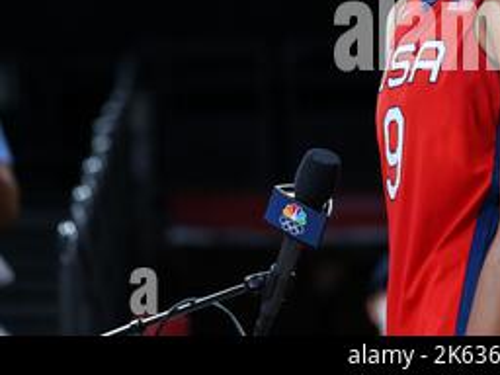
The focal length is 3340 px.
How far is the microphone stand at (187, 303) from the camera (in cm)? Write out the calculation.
Opposite edges: (101, 335), (270, 272)
True size ≈ 29.2 cm
Size in pixels = √((270 − 101)² + (335 − 272)²) = 180 px
Depth = focal length × true size ÷ size in pixels = 3340 × 29.2 ÷ 180 = 541.8 cm
